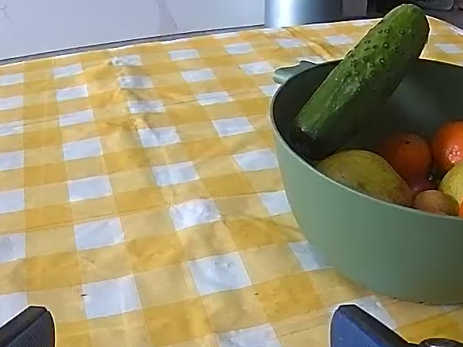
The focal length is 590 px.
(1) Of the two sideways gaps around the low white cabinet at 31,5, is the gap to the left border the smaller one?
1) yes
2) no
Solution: 1)
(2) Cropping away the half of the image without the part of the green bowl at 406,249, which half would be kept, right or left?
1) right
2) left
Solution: 1)
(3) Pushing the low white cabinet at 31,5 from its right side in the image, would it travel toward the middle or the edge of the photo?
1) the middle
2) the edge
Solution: 2)
